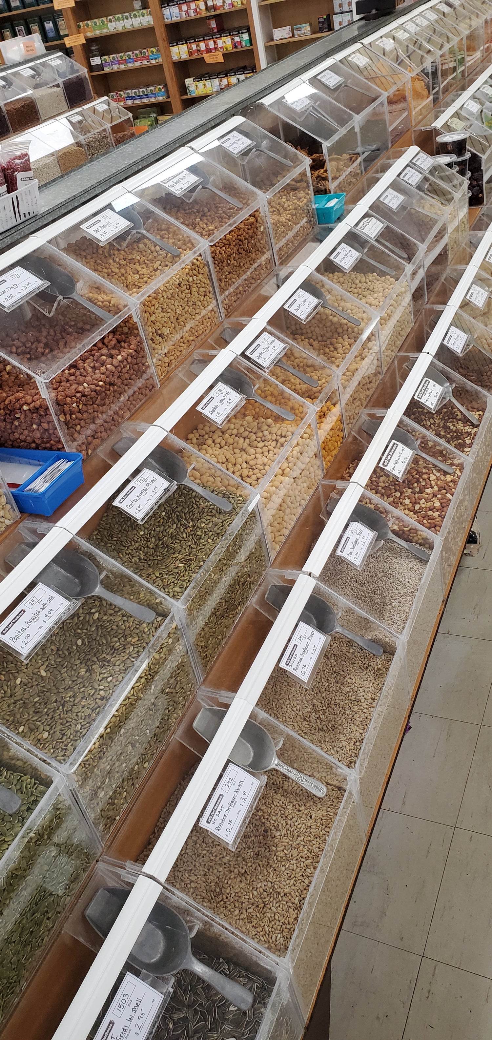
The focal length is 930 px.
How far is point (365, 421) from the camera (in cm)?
183.9
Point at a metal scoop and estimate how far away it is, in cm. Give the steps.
Pixel: (161, 944)
Edges: (92, 899), (251, 1003)
Apparent span = √((251 - 92)² + (1003 - 899)²) = 190 px
Physical span ≈ 22.8 cm
Depth = focal length · physical span / apparent span = 930 · 22.8 / 190 = 111.6 cm
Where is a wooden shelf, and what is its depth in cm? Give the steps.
Pixel: (212, 62)
Edges: (99, 74), (252, 48)
Apparent span = √((252 - 99)² + (74 - 48)²) = 155 px
Physical span ≈ 82.3 cm
Depth = focal length · physical span / apparent span = 930 · 82.3 / 155 = 493.8 cm
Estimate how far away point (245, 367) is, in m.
1.55
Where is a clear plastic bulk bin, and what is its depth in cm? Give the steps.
Pixel: (266, 856)
Edges: (154, 790), (341, 906)
Apparent span = √((341 - 154)² + (906 - 790)²) = 220 px
Physical span ≈ 29.8 cm
Depth = focal length · physical span / apparent span = 930 · 29.8 / 220 = 126.0 cm
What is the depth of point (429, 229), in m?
2.17
